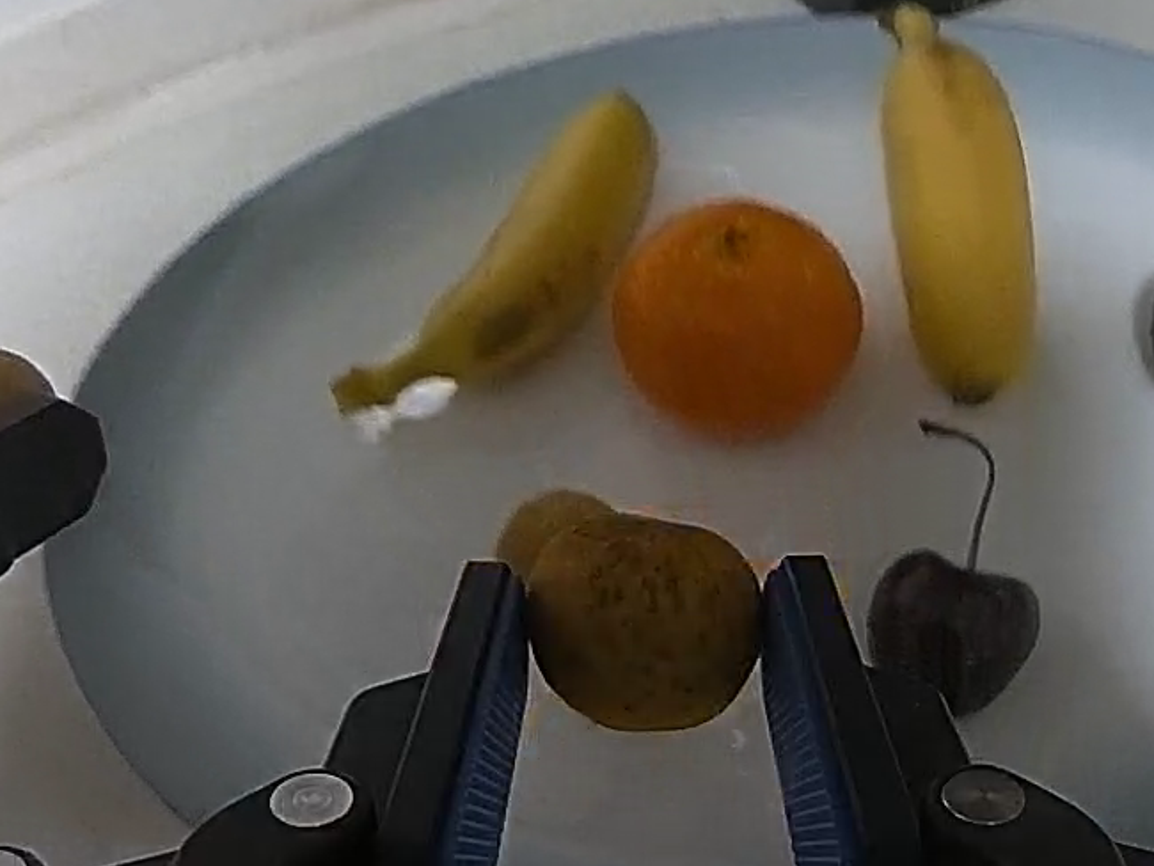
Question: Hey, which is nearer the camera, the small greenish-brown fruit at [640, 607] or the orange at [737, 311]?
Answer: The small greenish-brown fruit

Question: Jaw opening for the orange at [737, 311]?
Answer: 47 mm

